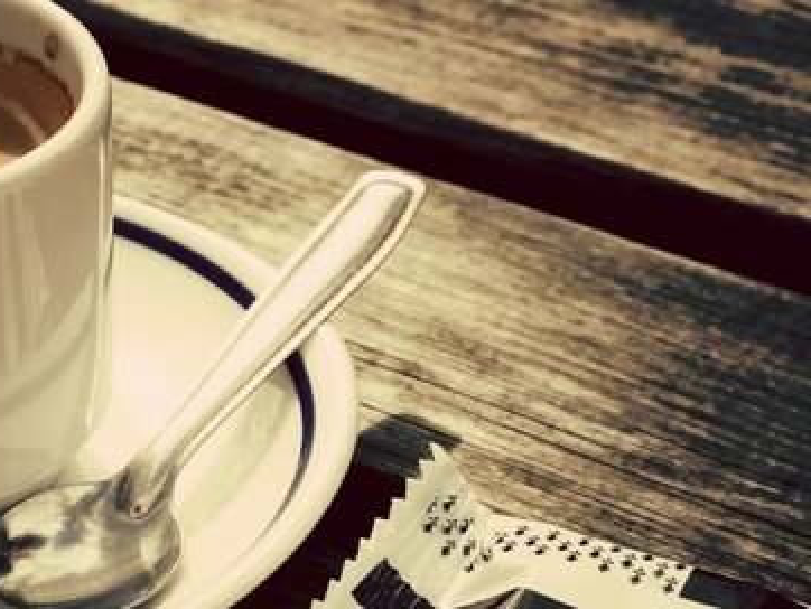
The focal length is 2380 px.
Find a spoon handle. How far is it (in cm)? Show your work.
Location: (278, 323)
Edges: (117, 507), (408, 175)
Apparent size = sqrt((408 - 117)^2 + (507 - 175)^2) = 441 px
Physical size: about 6.0 cm
Depth = focal length * physical size / apparent size = 2380 * 6.0 / 441 = 32.4 cm
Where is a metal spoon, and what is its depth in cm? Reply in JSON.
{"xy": [135, 504], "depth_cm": 30.9}
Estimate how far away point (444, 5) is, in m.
0.428
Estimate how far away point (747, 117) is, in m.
0.400
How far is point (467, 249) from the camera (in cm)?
37.0
